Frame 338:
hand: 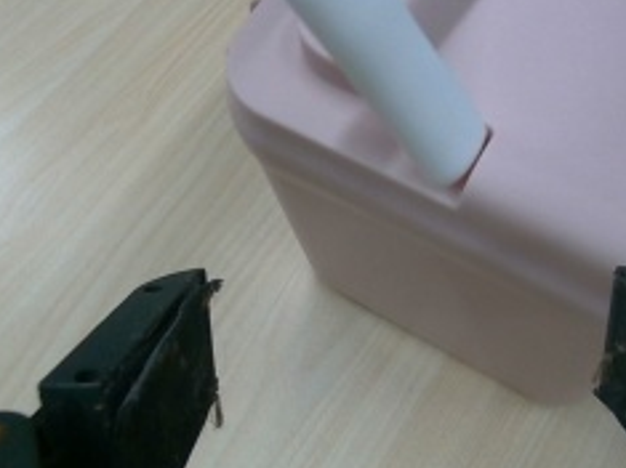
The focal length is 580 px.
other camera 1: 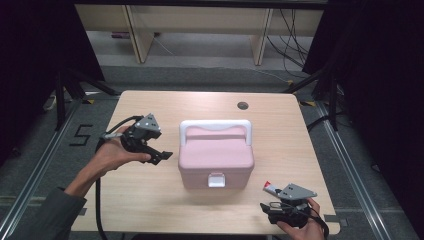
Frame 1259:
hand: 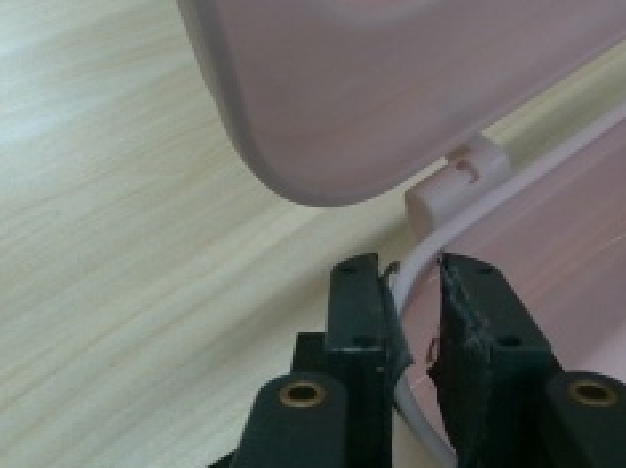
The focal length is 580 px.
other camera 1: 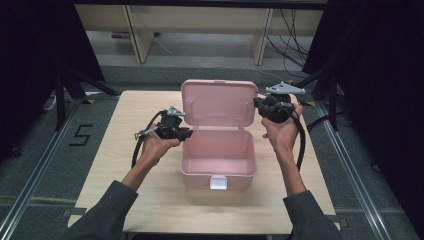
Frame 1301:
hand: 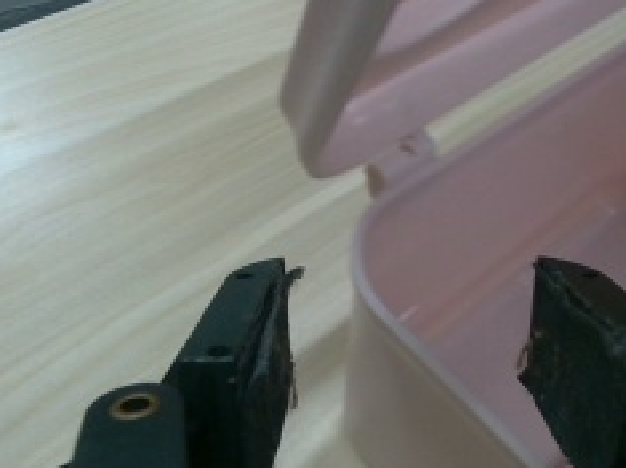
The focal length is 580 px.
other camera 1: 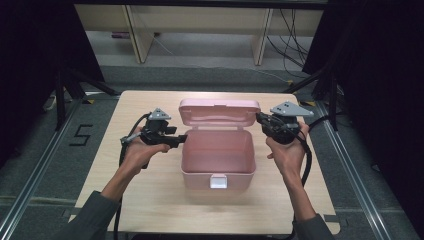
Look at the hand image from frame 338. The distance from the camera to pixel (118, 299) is 30.6 cm.
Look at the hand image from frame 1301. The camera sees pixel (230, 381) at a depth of 7.1 cm.
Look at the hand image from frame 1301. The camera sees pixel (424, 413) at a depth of 13.4 cm.
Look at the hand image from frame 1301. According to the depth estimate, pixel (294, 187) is 31.8 cm from the camera.
